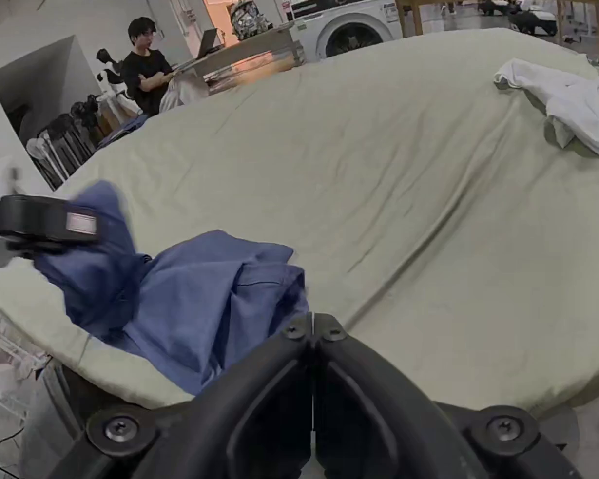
Give me the depth of pixel (440, 331). Measure in cm. Number only. 19.0
Tell me how far into the scene pixel (197, 49) sits, measured from the camera. Measure in cm. Number only. 503.1
Report the depth value at pixel (434, 159). Measure in cm. Number only. 30.8
quick check: pixel (373, 311) or pixel (106, 76) closer to cam? pixel (373, 311)
Now find how far pixel (106, 76) is from pixel (197, 49). Measure in cm. Number only. 305.8
What distance is pixel (369, 252) from the camera at, in cm? Number only. 26.3
Estimate the real-world distance between pixel (373, 311) and pixel (440, 331). Measure in cm. Number only. 5.9
